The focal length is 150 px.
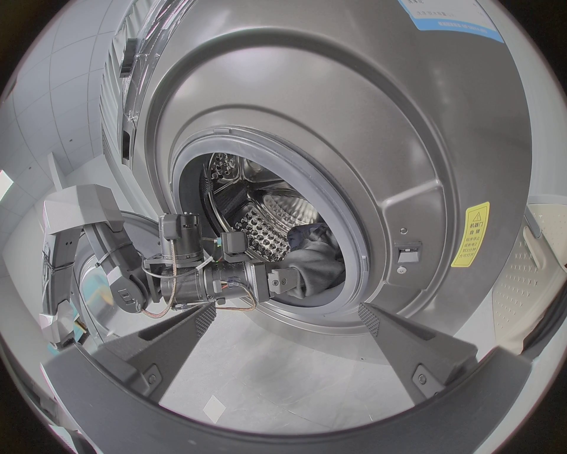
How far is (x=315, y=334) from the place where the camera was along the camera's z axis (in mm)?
298

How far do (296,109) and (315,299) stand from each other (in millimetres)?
269

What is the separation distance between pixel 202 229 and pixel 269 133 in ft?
0.889

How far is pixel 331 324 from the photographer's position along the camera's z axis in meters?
0.247

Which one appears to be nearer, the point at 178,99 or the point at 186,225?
the point at 178,99

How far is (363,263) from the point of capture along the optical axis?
4.86 inches

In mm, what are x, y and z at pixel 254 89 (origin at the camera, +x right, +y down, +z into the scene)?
(-20, -94, 82)

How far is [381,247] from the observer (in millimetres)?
113

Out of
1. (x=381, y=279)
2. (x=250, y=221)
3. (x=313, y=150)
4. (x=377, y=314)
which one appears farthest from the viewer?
(x=250, y=221)

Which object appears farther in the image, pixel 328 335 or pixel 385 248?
pixel 328 335

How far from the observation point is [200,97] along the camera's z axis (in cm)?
10.1

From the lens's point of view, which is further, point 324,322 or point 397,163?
point 324,322

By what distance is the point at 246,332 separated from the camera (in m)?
0.590

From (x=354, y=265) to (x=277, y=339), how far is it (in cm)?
56.3

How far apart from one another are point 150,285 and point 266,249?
1.266 feet

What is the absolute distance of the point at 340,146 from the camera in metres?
0.085

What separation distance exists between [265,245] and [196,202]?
30.3 centimetres

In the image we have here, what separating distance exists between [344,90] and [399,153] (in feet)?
0.152

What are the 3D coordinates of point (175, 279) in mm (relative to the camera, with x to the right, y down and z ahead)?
(-133, 66, 160)

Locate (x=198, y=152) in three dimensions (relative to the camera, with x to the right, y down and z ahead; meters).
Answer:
(-0.087, -0.075, 0.137)

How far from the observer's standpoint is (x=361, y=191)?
97mm

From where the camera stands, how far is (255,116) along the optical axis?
9.7cm

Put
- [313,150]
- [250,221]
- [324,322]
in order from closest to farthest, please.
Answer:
[313,150]
[324,322]
[250,221]
